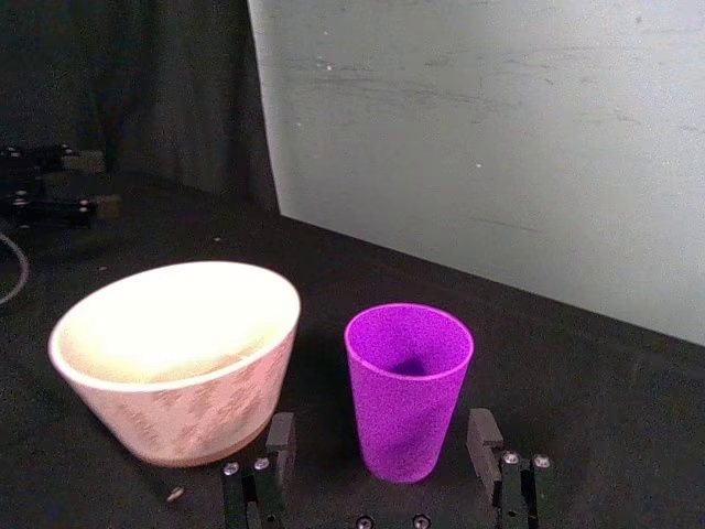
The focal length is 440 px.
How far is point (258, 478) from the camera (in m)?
0.131
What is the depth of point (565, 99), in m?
0.608
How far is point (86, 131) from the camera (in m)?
0.781
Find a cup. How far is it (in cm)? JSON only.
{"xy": [410, 352], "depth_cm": 25.4}
